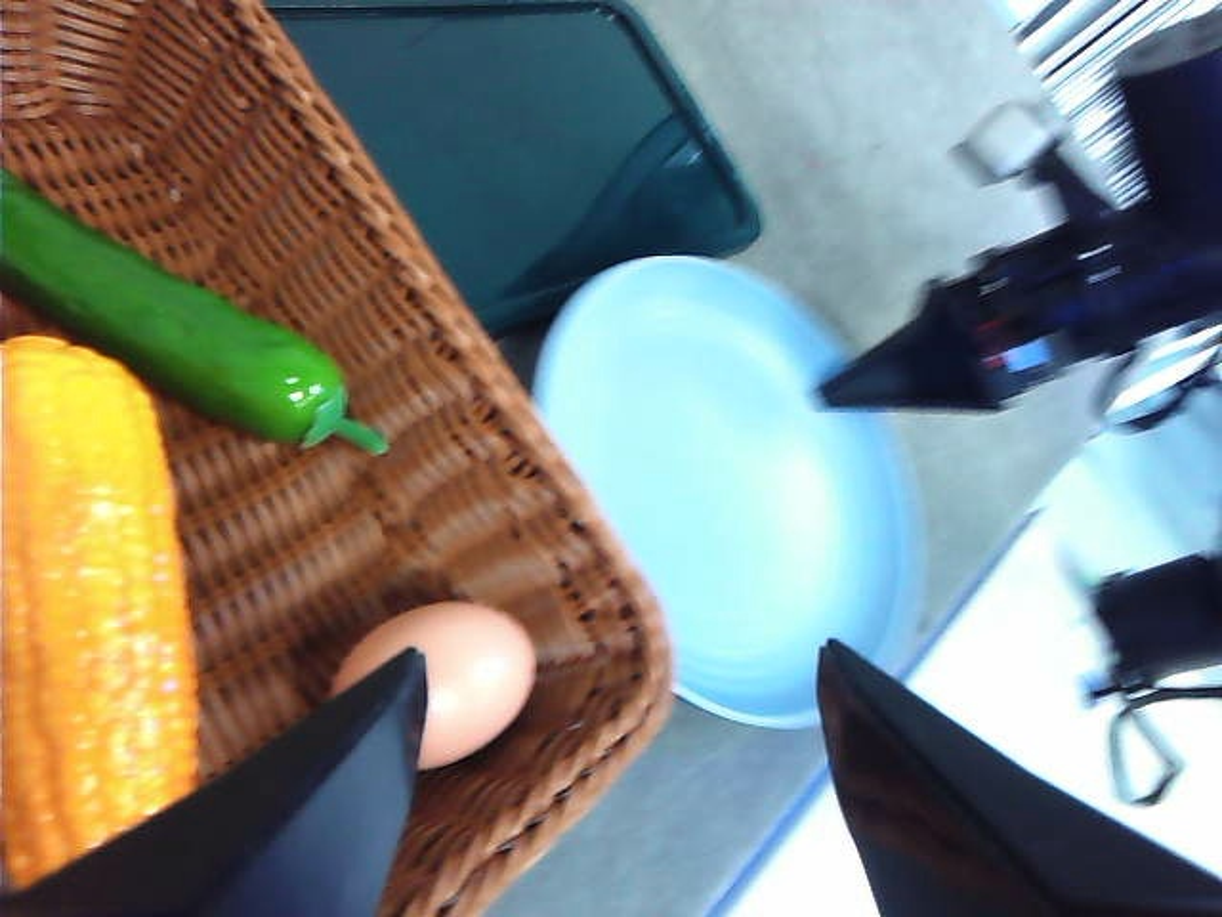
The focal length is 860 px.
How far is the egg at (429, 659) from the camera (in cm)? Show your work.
Real span ≈ 4.4 cm
Edge pixels: (386, 622), (506, 726)
Apparent span = sqrt((506 - 386)^2 + (726 - 622)^2) = 159 px
Distance from the camera = focal length * real span / apparent span = 860 * 4.4 / 159 = 23.8 cm
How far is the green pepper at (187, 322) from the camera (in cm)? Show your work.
Real span ≈ 3.1 cm
Edge pixels: (153, 385), (206, 288)
Apparent span = sqrt((206 - 153)^2 + (385 - 288)^2) = 111 px
Distance from the camera = focal length * real span / apparent span = 860 * 3.1 / 111 = 24.0 cm
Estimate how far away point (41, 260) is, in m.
0.235
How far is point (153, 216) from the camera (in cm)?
28.1
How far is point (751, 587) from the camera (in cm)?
38.0
